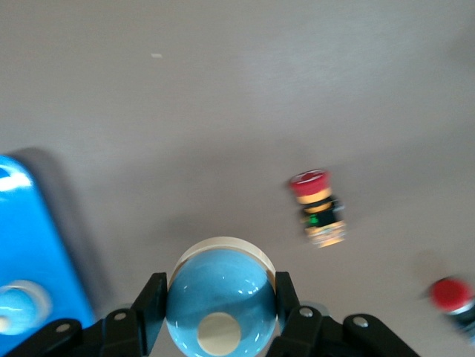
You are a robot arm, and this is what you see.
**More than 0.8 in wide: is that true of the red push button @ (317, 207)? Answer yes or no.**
yes

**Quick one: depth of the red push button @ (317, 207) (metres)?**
roughly 0.297 m

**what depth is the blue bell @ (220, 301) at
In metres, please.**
roughly 0.130 m

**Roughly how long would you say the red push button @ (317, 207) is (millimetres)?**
roughly 82 mm

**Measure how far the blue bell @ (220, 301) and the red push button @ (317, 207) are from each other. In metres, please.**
roughly 0.191 m

